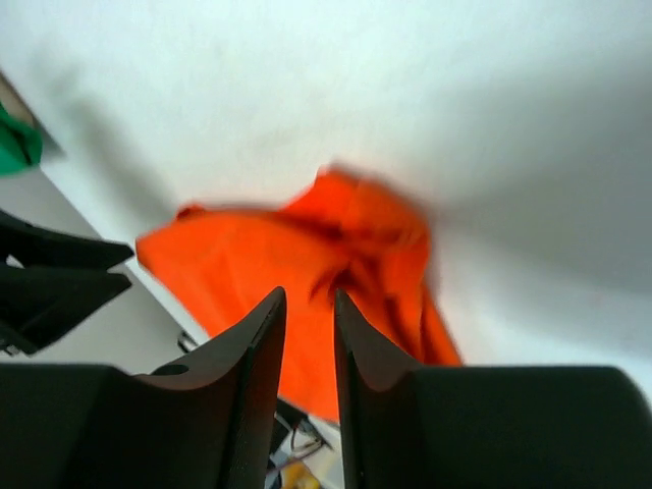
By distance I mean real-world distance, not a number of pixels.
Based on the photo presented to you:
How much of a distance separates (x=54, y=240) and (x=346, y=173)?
0.928 feet

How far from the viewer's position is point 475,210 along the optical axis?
0.491 feet

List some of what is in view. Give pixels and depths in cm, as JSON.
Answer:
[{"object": "orange-red t-shirt", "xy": [286, 265], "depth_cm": 20.2}]

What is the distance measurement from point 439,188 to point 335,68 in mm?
59

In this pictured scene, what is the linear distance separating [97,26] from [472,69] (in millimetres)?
216

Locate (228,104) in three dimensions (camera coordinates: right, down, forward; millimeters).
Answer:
(-49, -73, 198)

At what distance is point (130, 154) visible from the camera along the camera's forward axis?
0.323 m

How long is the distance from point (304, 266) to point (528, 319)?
0.103 m

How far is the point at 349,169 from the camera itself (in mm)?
176

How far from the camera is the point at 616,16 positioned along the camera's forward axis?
0.292ft

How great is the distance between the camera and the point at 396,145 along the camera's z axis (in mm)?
152

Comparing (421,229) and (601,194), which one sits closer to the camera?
(601,194)

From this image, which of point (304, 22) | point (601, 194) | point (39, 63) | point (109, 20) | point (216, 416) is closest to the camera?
point (216, 416)

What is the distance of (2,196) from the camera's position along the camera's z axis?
64.5 cm

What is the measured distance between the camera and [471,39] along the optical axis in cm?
11.1

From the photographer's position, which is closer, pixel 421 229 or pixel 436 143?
pixel 436 143

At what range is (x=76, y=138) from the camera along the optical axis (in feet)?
1.242

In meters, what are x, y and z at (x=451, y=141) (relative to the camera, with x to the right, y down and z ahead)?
(0.043, -0.038, 0.136)
